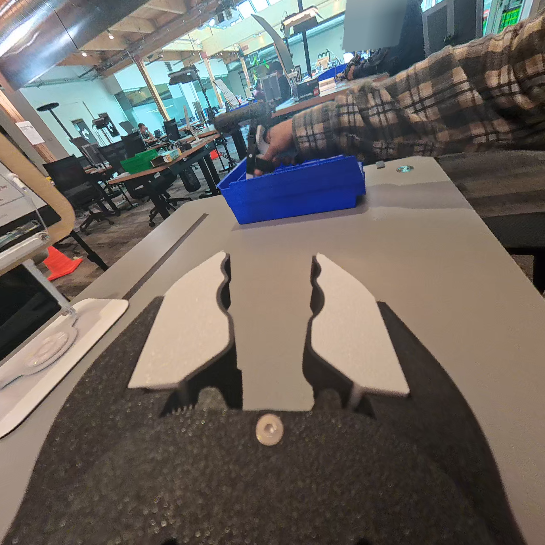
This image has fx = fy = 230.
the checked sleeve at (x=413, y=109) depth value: 35.1cm
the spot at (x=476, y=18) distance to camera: 106.3cm
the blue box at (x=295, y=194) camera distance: 46.1cm
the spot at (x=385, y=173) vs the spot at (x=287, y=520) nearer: the spot at (x=287, y=520)
